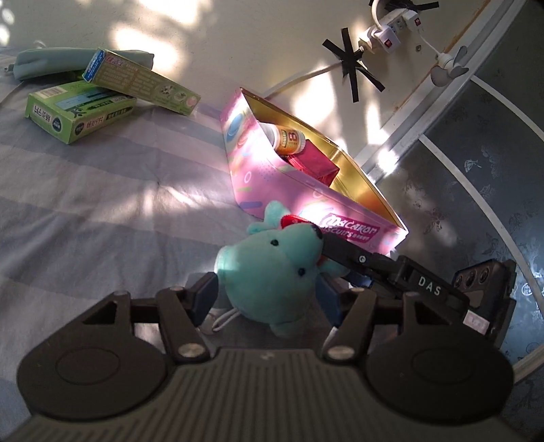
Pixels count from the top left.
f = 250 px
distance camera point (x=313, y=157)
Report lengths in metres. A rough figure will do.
I'd say 0.47 metres.

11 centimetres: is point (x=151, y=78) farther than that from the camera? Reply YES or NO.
YES.

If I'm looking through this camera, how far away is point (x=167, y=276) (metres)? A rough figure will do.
0.17 metres.

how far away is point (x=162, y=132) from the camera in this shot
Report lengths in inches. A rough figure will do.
11 inches or so.

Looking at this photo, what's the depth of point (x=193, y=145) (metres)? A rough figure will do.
About 0.31 metres.

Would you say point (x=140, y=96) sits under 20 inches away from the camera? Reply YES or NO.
YES.

